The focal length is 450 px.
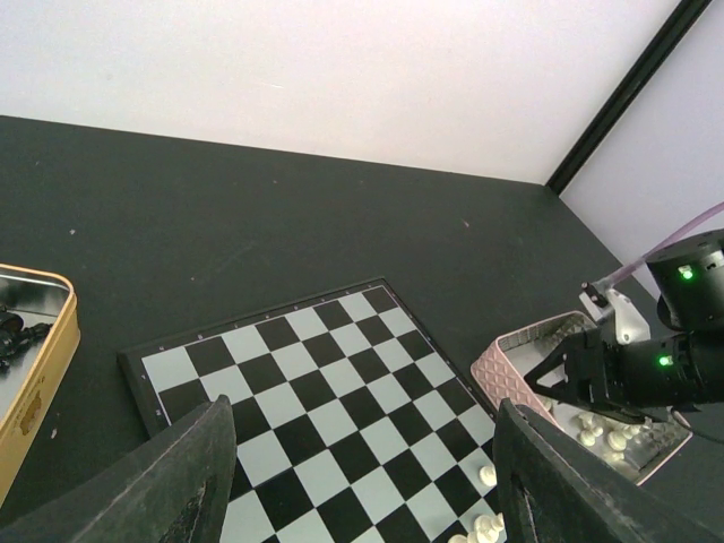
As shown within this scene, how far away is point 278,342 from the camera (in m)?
0.395

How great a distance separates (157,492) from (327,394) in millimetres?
320

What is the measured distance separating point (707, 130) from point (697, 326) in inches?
23.16

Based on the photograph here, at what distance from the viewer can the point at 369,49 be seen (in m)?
0.619

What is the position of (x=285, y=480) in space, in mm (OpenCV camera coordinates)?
(-56, 146, 314)

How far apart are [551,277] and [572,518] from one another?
658 mm

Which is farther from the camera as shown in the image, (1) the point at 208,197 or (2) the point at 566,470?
(1) the point at 208,197

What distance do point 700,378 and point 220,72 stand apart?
24.05 inches

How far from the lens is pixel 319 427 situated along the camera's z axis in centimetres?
35.2

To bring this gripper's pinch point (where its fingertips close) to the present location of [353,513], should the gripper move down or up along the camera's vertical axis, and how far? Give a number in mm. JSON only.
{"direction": "down", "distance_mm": 137}

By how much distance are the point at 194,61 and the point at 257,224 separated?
0.759 ft

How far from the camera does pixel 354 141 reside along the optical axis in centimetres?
72.7

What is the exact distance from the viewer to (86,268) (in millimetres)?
398

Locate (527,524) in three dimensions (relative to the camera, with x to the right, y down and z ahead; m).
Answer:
(0.030, 0.045, 0.079)

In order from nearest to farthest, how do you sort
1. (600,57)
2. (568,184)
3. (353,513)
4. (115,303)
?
(353,513) < (115,303) < (600,57) < (568,184)

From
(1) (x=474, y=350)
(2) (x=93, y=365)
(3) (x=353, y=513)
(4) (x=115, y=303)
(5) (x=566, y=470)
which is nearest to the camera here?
(5) (x=566, y=470)

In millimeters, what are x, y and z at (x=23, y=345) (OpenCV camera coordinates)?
(-258, 54, 331)

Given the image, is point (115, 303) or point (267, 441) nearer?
point (267, 441)

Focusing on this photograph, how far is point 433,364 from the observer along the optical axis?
0.441m

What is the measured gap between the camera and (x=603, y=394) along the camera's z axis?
0.362m

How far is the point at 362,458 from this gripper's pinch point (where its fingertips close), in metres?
0.273

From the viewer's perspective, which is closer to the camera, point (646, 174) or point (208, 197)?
point (208, 197)

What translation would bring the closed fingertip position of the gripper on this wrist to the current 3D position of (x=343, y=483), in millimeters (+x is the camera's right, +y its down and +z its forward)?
(-16, 122, 231)

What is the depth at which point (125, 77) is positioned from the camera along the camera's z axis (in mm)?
542

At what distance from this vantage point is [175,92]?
575 mm

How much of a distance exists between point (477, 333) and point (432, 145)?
0.400m

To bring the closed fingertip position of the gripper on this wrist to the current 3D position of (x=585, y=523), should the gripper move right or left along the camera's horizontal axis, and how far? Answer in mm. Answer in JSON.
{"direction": "right", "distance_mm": 28}
